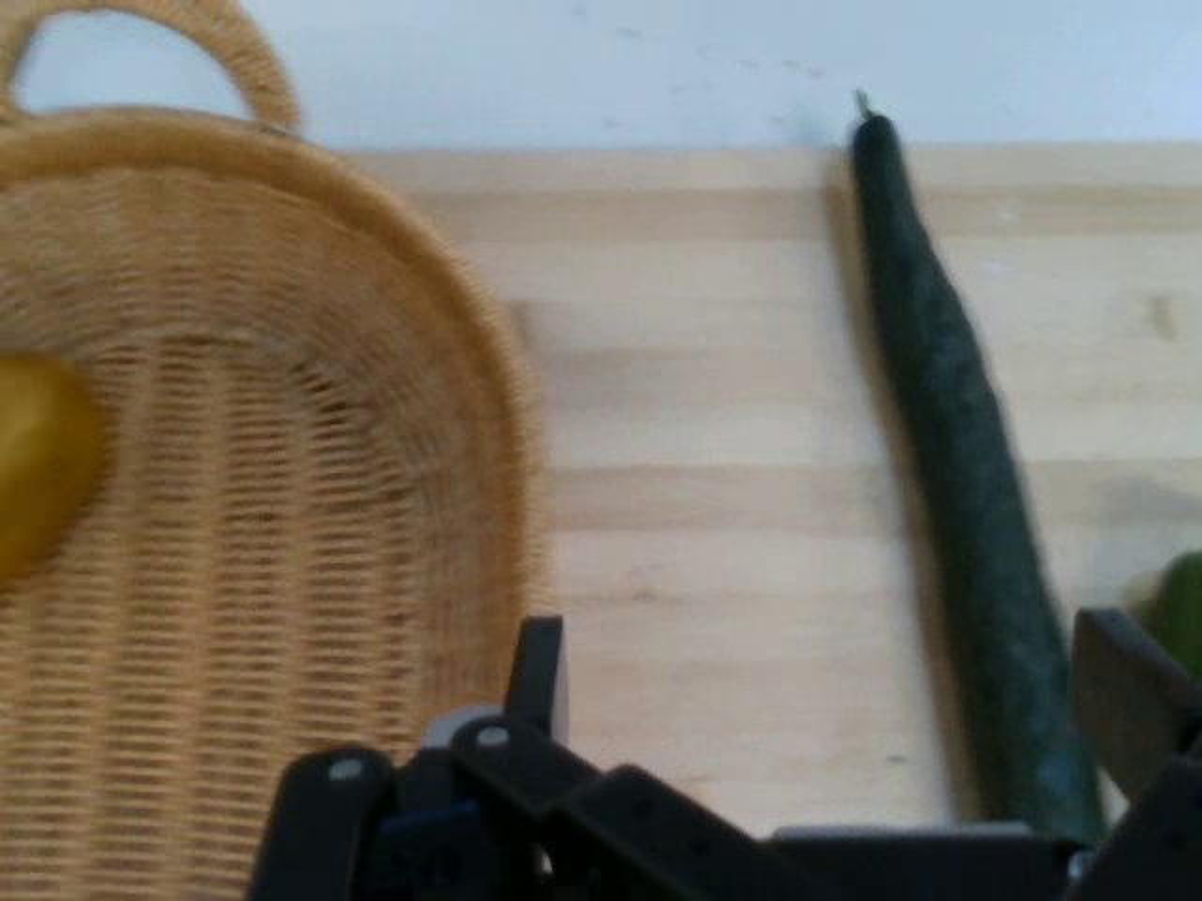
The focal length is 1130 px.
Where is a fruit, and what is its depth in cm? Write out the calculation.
Pixel: (38, 470)
Edges: (54, 359), (54, 554)
Apparent span = 554 − 359 = 195 px
True span ≈ 6.6 cm
Depth = focal length × true span ÷ apparent span = 1130 × 6.6 ÷ 195 = 38.2 cm
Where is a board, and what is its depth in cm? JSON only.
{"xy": [714, 470], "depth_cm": 42.5}
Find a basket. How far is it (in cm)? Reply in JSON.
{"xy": [284, 562], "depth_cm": 39.1}
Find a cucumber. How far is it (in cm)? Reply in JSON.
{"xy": [960, 487], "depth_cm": 39.5}
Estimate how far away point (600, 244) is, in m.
0.459
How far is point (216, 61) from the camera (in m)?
0.356
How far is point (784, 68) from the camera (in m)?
0.500
